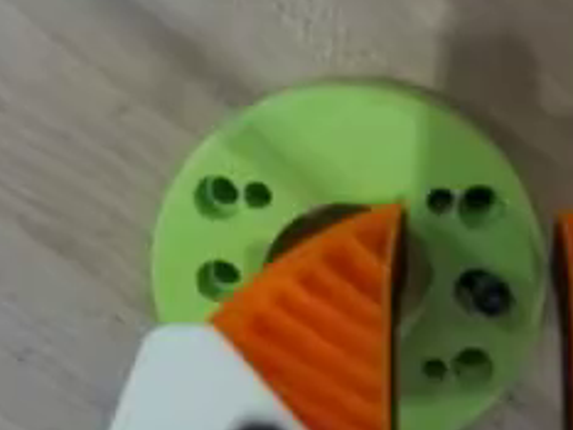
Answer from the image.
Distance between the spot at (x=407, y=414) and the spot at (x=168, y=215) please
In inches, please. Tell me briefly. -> A string stretched from the spot at (x=407, y=414) to the spot at (x=168, y=215) would measure 2.8 inches.
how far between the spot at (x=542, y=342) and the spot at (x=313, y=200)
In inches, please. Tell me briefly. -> The spot at (x=313, y=200) lies at a distance from the spot at (x=542, y=342) of about 2.8 inches.
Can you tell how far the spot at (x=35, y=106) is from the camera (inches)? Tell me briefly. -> In this image, the depth of the spot at (x=35, y=106) is roughly 8.8 inches.
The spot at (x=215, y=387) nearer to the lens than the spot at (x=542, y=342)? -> Yes
